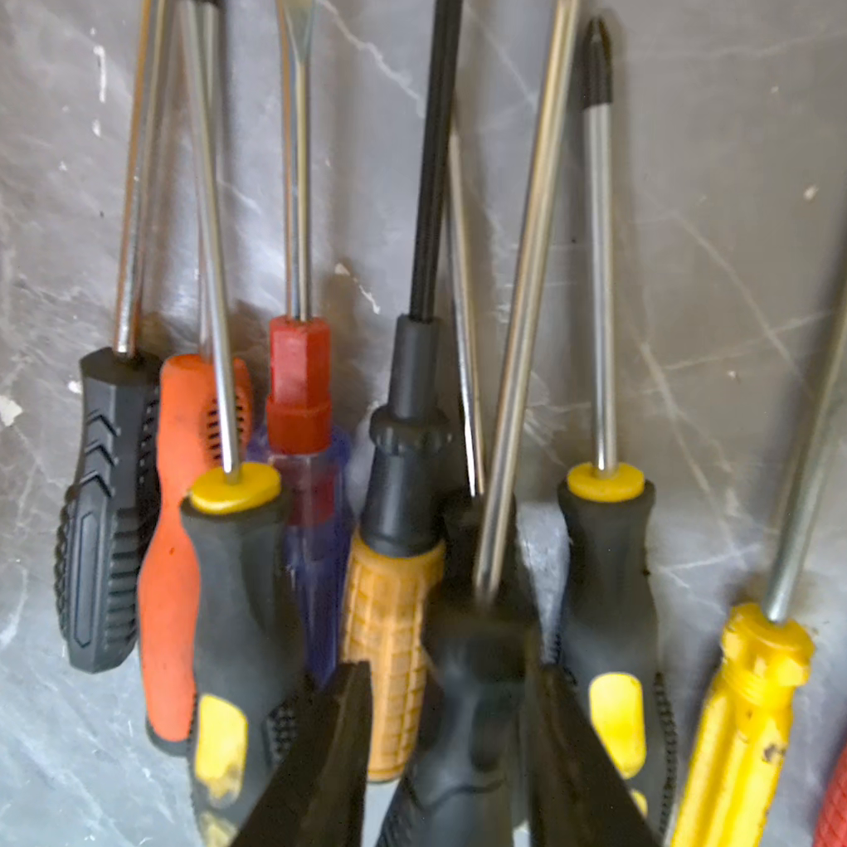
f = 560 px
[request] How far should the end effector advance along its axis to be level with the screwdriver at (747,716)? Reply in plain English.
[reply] Counting only the direction the gripper points, the screwdriver at (747,716) is ahead of the jaw tips by 0.011 m.
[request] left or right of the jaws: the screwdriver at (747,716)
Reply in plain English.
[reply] Relative to the end effector, the screwdriver at (747,716) falls on the right.
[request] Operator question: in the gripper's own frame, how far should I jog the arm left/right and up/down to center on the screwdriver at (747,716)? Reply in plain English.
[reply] Aligning the claw with the screwdriver at (747,716) in the gripper's own frame takes 0.064 m to the right and 0.021 m down.
